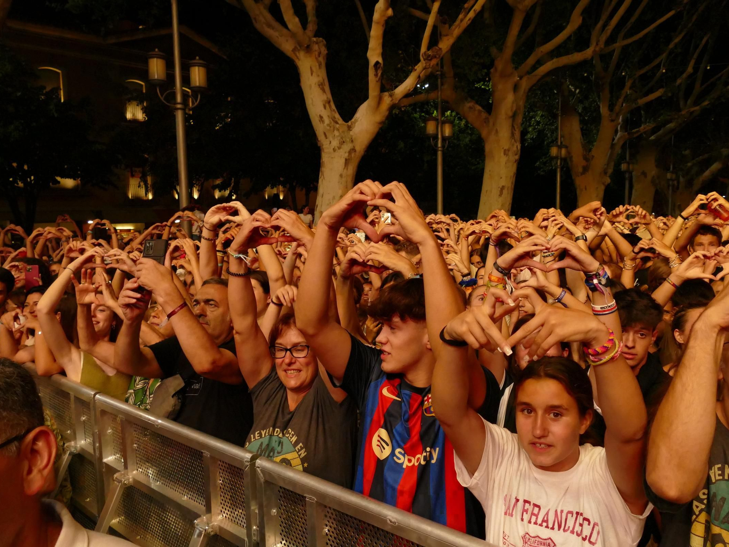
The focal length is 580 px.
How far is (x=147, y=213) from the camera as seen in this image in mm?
29990

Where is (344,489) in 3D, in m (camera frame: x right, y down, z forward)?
(-0.06, 0.72, 1.93)

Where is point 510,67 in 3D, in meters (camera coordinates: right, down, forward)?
(3.44, -4.86, 13.67)

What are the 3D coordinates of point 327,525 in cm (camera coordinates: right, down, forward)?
(-13, 87, 202)

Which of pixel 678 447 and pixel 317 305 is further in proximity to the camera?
pixel 317 305

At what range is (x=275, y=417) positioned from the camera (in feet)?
9.39

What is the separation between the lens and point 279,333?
3.07m

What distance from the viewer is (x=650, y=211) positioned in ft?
77.7

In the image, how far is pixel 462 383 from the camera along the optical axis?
6.34ft

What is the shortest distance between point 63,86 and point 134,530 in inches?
1172

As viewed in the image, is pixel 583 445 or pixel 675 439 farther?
pixel 583 445

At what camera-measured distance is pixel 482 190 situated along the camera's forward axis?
14.2m

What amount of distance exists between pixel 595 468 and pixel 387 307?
99cm

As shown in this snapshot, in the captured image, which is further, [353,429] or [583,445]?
[353,429]

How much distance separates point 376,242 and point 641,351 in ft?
5.33

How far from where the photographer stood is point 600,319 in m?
1.86

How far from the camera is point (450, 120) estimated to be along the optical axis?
15.4 meters

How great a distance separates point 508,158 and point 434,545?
43.3 ft

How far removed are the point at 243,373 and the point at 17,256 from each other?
4978mm

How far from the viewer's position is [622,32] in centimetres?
1596

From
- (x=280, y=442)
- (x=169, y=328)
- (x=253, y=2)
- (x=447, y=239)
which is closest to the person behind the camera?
(x=280, y=442)

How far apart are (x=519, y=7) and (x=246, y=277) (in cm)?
1181

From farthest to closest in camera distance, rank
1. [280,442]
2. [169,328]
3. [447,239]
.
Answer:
[447,239] > [169,328] > [280,442]
